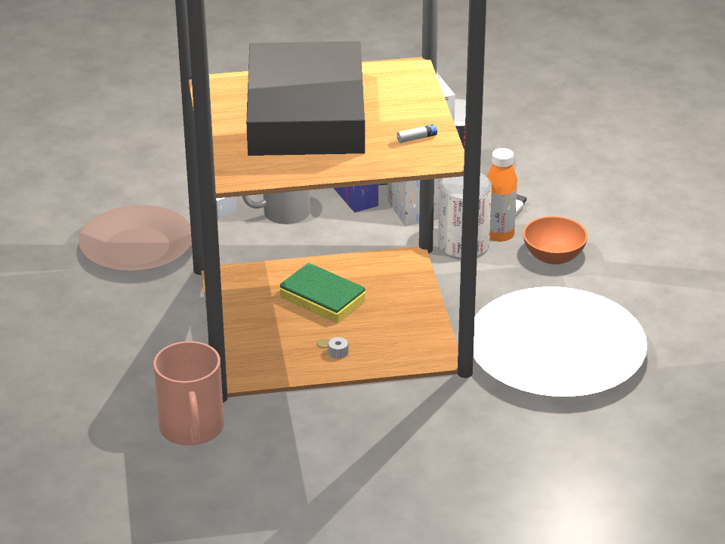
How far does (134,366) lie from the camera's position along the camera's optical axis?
2.577m

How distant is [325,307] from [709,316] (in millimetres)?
529

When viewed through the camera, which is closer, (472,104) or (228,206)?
(472,104)

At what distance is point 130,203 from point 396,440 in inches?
26.27

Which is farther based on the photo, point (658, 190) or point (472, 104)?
point (658, 190)

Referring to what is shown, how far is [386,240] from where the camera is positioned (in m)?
2.811

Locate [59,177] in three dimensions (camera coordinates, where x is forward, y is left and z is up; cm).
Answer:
(295.2, 46.3, 14.5)

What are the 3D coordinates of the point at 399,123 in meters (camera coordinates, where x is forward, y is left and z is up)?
(2.466, -0.047, 0.189)

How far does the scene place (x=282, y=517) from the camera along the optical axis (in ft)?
7.672

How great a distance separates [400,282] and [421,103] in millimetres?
315

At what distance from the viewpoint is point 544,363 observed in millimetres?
2571

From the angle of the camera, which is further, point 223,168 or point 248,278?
point 248,278

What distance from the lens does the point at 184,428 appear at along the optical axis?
242.9 cm

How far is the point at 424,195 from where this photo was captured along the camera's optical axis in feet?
8.945

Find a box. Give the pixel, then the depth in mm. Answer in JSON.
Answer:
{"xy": [305, 99], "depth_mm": 2420}

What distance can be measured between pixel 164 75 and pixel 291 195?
0.492 m

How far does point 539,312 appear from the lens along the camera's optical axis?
2658 millimetres

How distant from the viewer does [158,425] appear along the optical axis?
2470 mm

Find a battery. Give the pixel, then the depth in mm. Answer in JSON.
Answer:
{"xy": [417, 133], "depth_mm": 2425}
